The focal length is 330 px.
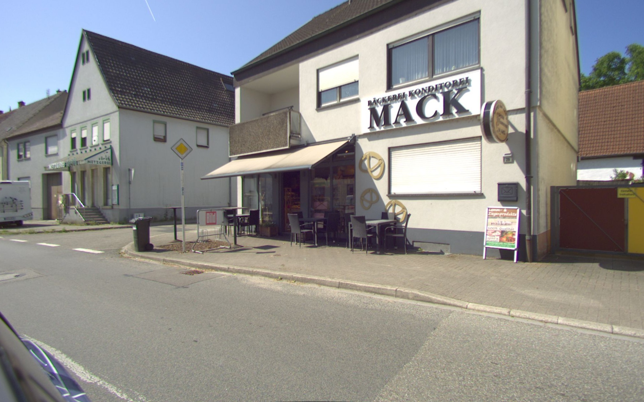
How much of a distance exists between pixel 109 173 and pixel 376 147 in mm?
18912

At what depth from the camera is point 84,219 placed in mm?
20002

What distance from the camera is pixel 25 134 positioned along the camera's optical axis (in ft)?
93.6

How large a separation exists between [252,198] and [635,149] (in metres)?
23.9

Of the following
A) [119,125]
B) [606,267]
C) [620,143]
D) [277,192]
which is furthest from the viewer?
[620,143]

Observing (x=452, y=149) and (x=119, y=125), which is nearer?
(x=452, y=149)

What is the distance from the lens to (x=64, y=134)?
2484cm

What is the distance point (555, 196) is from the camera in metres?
7.64

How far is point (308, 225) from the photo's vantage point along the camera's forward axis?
30.6 ft

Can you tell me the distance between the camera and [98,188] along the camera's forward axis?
21.7m

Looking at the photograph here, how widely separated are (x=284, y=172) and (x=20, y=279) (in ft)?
20.3

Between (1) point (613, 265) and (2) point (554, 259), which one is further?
(2) point (554, 259)

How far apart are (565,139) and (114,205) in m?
22.4

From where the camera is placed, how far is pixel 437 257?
7630mm

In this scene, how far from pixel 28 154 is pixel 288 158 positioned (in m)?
29.3

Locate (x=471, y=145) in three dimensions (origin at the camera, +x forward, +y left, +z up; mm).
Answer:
(7809, -3595, 1227)

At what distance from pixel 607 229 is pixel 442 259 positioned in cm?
346

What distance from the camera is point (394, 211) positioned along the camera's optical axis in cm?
905

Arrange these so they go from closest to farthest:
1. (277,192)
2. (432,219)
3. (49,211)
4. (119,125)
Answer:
(432,219) → (277,192) → (119,125) → (49,211)

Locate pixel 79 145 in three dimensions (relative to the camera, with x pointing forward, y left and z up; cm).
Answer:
(2332, 1655, 368)

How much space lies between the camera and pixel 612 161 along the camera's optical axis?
21.9 metres

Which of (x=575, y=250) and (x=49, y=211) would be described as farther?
(x=49, y=211)

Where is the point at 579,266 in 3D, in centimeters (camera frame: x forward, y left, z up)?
(665, -521, -128)
